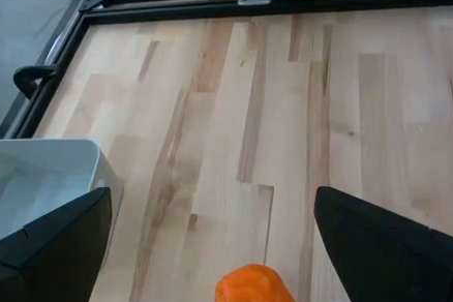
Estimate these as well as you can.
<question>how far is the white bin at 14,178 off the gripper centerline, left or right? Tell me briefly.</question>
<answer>About 9.8 in left.</answer>
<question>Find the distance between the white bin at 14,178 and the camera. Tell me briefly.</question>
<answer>18.3 in, roughly.</answer>
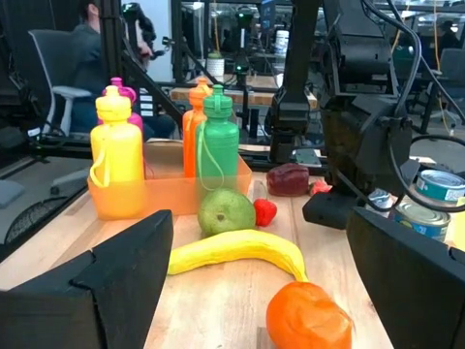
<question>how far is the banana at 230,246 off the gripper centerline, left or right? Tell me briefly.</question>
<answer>About 0.8 in left.</answer>
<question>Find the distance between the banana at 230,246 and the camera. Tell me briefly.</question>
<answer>15.5 in, roughly.</answer>
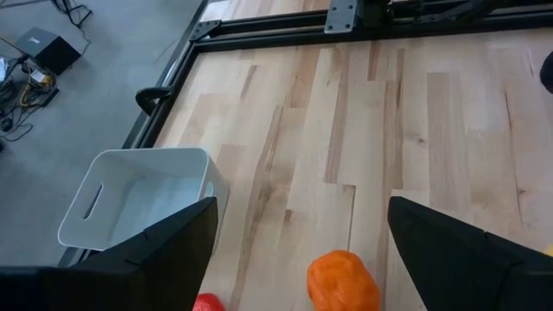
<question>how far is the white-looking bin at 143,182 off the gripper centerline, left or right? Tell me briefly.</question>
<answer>About 9.4 in left.</answer>
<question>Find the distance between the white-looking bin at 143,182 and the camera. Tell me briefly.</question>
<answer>18.2 in, roughly.</answer>
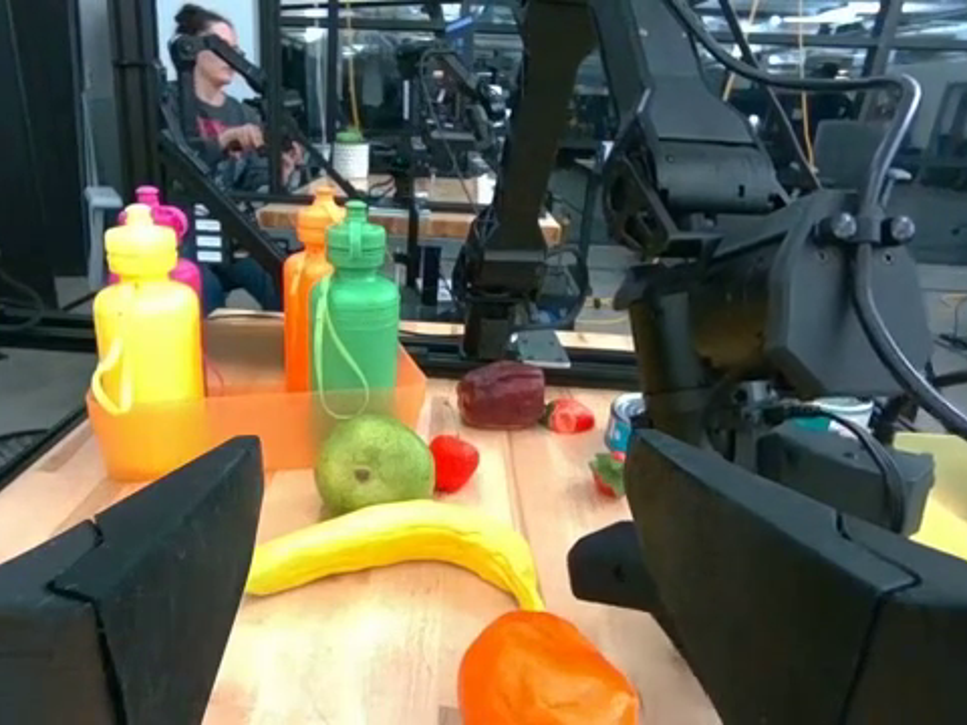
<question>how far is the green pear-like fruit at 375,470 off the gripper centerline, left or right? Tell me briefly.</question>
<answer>About 1.0 in left.</answer>
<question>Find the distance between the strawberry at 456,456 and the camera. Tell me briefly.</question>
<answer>19.3 in, roughly.</answer>
